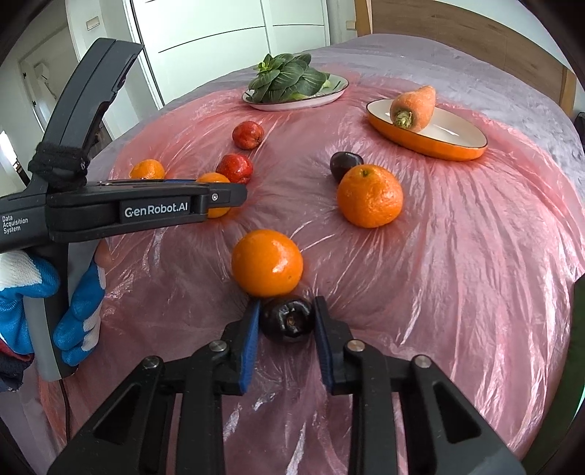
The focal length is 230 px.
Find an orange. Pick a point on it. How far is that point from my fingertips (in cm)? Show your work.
Where the fingertips would meet: at (287, 307), depth ≈ 12.9 cm
Orange: at (267, 261), depth ≈ 11.3 cm
Forward = object depth - fingertip depth = 11.3 - 12.9 = -1.6 cm
Right of the fingertips ≈ -1.0 cm
Down from the fingertips ≈ -2.8 cm
Straight-line distance = √(forward² + right² + down²) = √((-1.6)² + (-1.0)² + (-2.8)²) = 3.4 cm
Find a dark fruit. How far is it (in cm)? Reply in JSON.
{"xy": [342, 160], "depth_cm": 16.6}
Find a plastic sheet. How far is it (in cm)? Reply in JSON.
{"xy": [468, 281], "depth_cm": 9.9}
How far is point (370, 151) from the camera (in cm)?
19.8
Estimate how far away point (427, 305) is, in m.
0.099
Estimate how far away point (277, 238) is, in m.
0.121
